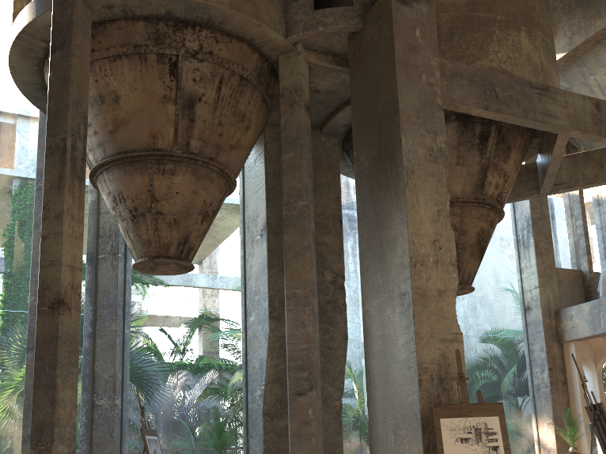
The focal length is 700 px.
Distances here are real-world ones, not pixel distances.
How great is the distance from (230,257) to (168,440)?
65.4ft

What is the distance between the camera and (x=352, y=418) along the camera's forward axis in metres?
45.7

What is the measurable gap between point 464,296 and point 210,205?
51166mm

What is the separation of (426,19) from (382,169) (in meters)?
1.94

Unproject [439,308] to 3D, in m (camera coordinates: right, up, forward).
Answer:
(1.47, -0.87, 7.42)

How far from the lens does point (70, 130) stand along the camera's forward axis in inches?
306

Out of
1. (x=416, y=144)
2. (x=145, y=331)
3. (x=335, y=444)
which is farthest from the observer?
(x=145, y=331)

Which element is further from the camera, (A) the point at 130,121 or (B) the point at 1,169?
(B) the point at 1,169

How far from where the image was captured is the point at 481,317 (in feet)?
191

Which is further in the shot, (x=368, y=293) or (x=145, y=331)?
(x=145, y=331)

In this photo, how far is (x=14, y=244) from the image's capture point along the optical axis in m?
44.0

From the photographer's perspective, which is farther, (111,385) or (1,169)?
(1,169)

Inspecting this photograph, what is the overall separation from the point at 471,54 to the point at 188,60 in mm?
4153

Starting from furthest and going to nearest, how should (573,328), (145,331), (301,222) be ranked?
(145,331), (573,328), (301,222)

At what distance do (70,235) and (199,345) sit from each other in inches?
1787

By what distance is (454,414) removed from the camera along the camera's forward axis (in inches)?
262

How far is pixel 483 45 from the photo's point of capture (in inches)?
412

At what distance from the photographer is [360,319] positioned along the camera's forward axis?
4960cm

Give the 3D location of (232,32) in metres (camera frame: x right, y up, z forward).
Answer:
(-0.89, 2.43, 9.10)

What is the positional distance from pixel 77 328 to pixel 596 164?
960 cm

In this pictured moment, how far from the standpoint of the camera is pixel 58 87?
26.2ft

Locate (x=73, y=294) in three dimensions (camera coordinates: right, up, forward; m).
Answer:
(-2.42, -0.72, 7.33)

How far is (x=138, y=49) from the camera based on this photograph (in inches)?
346
